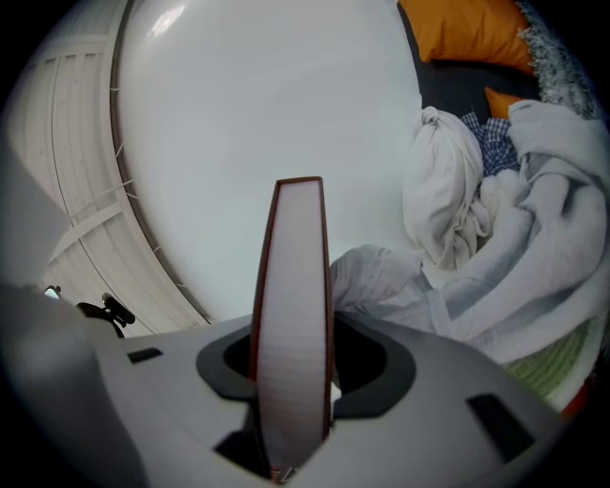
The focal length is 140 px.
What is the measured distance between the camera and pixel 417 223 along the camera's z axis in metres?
0.258

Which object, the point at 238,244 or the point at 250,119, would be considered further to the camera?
the point at 238,244

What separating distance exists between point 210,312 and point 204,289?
0.676 meters

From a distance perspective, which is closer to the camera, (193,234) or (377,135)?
(377,135)

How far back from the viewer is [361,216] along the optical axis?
1.410 ft

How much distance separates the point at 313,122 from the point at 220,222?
565 millimetres

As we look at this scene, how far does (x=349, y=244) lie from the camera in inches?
19.57

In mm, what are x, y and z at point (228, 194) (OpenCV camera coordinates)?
(-309, -190, 525)

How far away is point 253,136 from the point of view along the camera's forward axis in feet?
1.250

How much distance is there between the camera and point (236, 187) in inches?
19.55

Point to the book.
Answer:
(294,305)

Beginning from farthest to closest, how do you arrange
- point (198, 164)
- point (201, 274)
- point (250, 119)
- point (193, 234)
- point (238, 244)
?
1. point (201, 274)
2. point (193, 234)
3. point (238, 244)
4. point (198, 164)
5. point (250, 119)

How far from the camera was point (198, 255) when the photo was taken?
0.856m

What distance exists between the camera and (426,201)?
22.9cm

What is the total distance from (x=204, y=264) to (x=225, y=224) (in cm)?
50.1

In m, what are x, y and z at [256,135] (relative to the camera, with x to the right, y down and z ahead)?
(-0.150, -0.332, 0.376)

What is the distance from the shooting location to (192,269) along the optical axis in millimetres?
1021

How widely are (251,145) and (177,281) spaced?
1.846 metres
